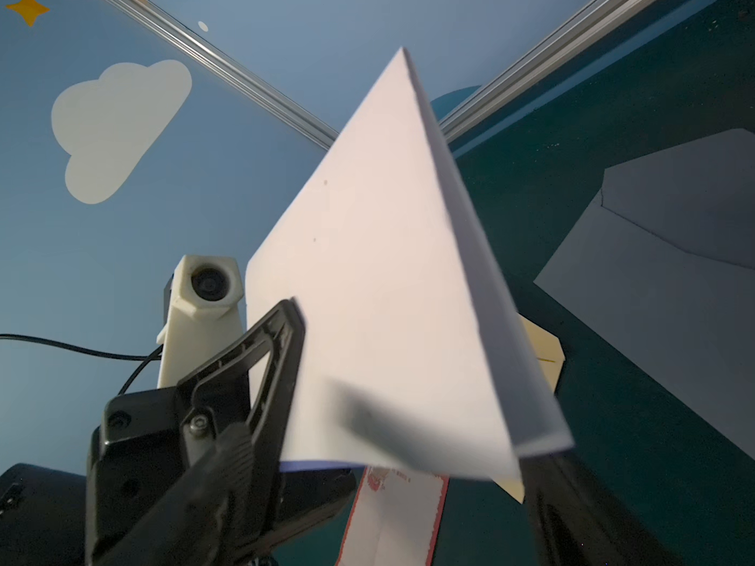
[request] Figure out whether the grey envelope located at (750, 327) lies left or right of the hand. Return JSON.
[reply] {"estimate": "right"}
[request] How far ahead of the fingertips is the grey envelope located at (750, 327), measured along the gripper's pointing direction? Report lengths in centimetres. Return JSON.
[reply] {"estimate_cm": 10.8}
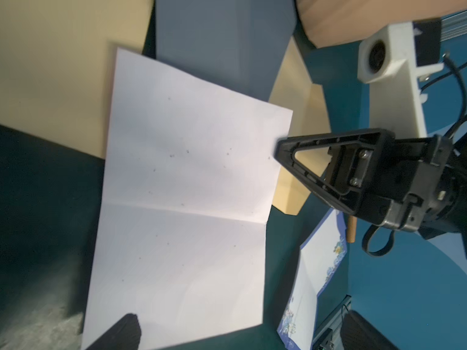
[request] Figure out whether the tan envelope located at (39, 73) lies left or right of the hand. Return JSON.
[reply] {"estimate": "left"}
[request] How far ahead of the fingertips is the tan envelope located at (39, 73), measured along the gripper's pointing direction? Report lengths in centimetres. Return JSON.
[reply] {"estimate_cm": 5.7}
